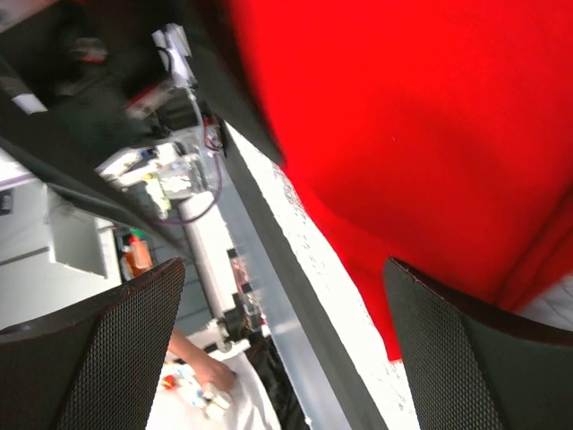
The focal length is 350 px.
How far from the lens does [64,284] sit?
2.738m

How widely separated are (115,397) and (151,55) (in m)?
0.172

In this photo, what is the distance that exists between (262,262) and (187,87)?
0.934 ft

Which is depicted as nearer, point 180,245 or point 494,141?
point 494,141

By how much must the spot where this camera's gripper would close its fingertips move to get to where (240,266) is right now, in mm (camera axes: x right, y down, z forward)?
(-124, 109, 800)

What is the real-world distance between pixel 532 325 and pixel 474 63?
0.210 feet

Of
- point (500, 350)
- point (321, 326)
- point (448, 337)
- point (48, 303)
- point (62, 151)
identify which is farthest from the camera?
point (48, 303)

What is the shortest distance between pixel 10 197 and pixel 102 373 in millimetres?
3658

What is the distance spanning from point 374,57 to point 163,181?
920 millimetres

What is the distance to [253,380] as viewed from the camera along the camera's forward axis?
96.5 cm

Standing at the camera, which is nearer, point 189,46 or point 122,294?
point 122,294

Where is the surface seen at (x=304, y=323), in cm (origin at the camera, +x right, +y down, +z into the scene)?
(2.0, 11.8, 39.7)

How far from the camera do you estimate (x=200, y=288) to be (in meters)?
2.361

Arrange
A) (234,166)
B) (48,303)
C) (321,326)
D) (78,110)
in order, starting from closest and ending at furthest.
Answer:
(78,110), (321,326), (234,166), (48,303)

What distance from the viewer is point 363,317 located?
8.63 inches

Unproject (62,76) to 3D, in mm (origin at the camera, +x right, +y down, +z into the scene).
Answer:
(-105, -67, 163)

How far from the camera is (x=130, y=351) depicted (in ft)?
0.320

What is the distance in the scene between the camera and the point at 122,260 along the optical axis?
8.482ft

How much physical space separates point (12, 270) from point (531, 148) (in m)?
3.525

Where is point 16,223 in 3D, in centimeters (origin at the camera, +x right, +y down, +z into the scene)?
(-223.0, 3.7, 286.9)

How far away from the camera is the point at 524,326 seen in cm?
7.6

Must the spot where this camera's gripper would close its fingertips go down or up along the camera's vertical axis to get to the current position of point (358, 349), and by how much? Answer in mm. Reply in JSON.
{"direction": "down", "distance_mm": 74}

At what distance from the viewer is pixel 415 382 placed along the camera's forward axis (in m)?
0.113

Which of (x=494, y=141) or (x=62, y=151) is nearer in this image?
(x=494, y=141)

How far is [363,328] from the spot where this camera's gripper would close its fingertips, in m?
0.105

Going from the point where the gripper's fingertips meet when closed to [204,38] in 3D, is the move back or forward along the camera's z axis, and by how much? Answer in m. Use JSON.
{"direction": "forward", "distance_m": 0.020}

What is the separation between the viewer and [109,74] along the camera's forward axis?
0.579 feet
